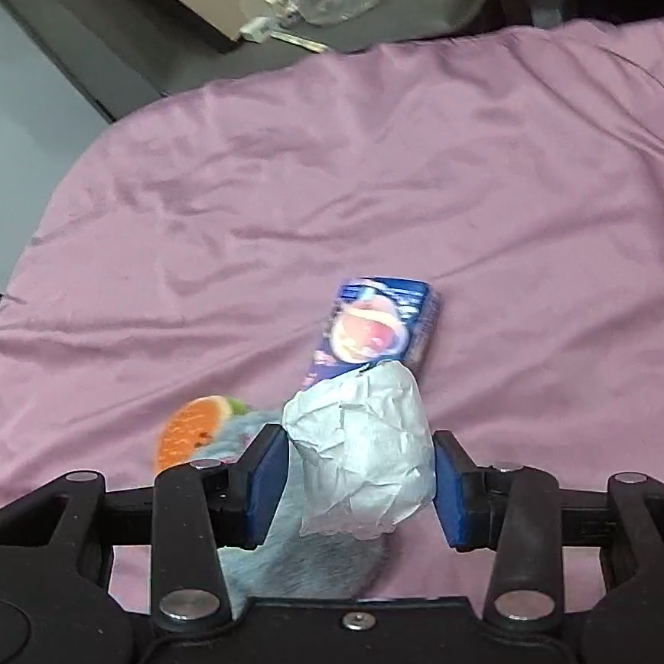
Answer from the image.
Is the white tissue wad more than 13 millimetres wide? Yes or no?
yes
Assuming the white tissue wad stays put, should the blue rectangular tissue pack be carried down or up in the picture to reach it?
down
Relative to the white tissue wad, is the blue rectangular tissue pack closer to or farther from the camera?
farther
